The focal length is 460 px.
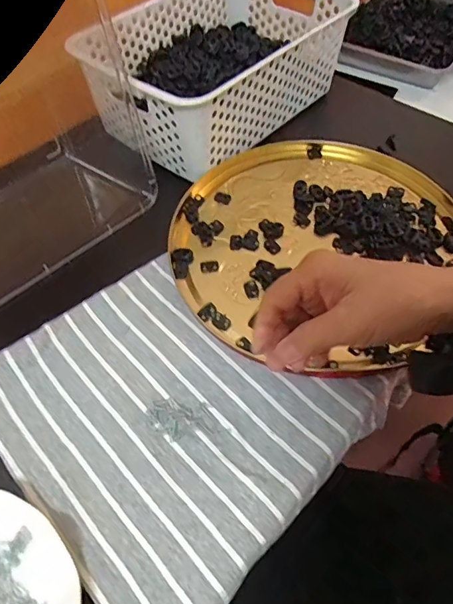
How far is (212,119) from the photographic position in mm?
460

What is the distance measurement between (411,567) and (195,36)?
2.235ft

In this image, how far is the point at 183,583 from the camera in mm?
296

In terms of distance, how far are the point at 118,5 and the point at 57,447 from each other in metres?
0.60

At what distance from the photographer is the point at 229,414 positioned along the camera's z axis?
1.188 feet

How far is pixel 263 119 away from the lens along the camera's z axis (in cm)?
53.9

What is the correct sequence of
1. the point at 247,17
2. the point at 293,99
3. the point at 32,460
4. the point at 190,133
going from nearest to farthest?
the point at 32,460, the point at 190,133, the point at 293,99, the point at 247,17

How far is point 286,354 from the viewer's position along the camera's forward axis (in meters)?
0.32

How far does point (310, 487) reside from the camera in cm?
33.0

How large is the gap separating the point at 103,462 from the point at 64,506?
1.52 inches

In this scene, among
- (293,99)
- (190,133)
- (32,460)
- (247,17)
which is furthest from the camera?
(247,17)

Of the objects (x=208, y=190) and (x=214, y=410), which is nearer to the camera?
(x=214, y=410)

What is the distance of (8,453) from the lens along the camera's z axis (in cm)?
34.5

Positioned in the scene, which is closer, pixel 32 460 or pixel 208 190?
pixel 32 460

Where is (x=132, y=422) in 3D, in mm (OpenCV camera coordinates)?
(-73, 94, 358)

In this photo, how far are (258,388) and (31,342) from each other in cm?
20.3

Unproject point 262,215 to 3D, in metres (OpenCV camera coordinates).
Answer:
(0.039, -0.092, 0.485)

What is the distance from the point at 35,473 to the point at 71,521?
0.05 meters

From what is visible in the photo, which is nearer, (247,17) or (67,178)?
(67,178)

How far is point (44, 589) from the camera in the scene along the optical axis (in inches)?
11.24

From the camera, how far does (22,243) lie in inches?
22.65

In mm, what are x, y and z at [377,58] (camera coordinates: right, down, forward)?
(272, -440, 821)

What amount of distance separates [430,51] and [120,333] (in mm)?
778
